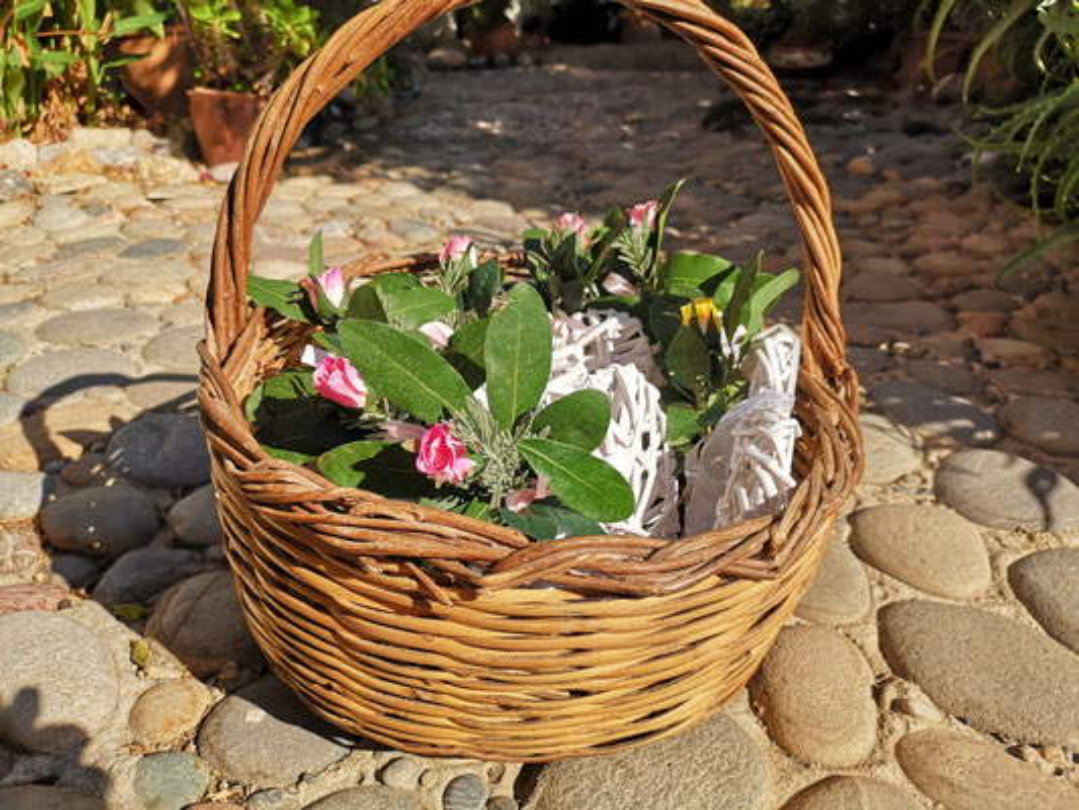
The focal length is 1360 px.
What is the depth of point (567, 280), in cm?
79.5
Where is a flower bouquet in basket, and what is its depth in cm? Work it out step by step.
Pixel: (545, 381)
Edge pixels: (266, 381), (792, 389)
Size in pixels = √((792 − 266)² + (389 − 381)²) = 526 px
True size ≈ 26.6 cm
Depth = focal length × true size / size in pixels = 1360 × 26.6 / 526 = 68.8 cm
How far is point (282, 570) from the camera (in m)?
0.619
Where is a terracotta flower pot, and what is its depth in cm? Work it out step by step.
Pixel: (158, 71)
Edge pixels: (152, 35), (169, 116)
Size in pixels = √((169 − 152)² + (116 − 35)²) = 83 px
True size ≈ 12.2 cm
Depth = focal length × true size / size in pixels = 1360 × 12.2 / 83 = 199.9 cm
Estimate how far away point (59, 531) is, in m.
0.832
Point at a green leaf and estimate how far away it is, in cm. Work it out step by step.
Pixel: (517, 355)
Edge pixels: (509, 428), (525, 284)
Size in pixels = √((525 − 509)² + (428 − 284)²) = 145 px
True size ≈ 6.8 cm
Depth = focal length × true size / size in pixels = 1360 × 6.8 / 145 = 63.8 cm
